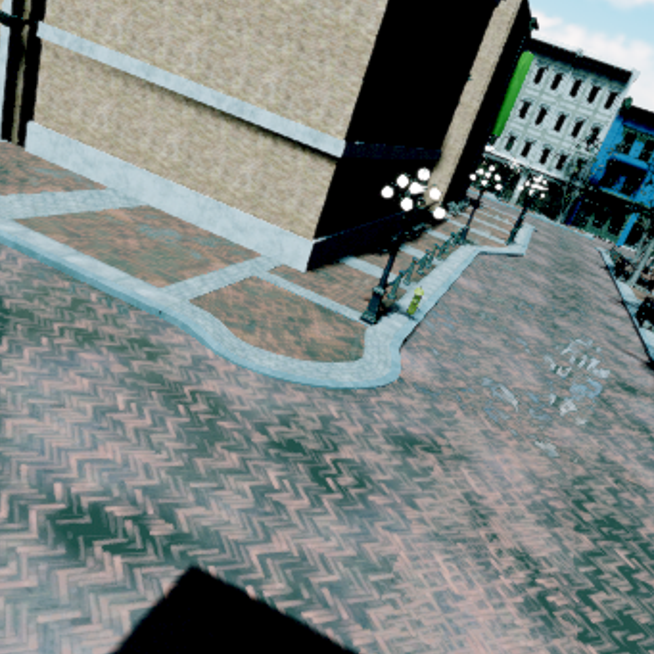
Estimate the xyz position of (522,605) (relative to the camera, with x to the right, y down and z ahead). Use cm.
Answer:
(248, 353, 739)

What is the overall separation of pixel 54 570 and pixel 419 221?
25.4m

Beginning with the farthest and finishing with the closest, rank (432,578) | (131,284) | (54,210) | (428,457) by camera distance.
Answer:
(54,210) > (131,284) > (428,457) > (432,578)

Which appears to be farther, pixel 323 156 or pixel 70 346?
pixel 323 156

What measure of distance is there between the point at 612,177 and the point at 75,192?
51.9m

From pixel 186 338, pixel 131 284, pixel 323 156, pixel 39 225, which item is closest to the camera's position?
pixel 186 338

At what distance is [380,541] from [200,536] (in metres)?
2.33

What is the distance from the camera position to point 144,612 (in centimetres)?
567

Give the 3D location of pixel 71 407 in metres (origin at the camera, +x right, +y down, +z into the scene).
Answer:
(-3.41, 1.12, 8.29)

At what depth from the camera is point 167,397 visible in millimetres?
9252

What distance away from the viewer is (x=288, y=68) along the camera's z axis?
1587 cm

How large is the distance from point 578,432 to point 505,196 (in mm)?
50244

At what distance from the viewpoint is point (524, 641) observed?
6.81 metres

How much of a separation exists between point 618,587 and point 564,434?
4.75 m

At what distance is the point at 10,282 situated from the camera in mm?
11105

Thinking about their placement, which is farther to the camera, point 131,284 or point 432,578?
point 131,284

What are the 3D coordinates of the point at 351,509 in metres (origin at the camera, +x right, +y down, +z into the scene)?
(0.35, 2.50, 8.13)

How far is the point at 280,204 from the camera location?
55.0 feet

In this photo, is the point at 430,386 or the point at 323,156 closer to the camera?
the point at 430,386

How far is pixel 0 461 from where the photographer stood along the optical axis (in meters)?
6.96

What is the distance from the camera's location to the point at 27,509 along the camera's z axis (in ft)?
21.1

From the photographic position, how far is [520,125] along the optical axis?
57.9 metres

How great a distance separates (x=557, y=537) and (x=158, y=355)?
7024 mm
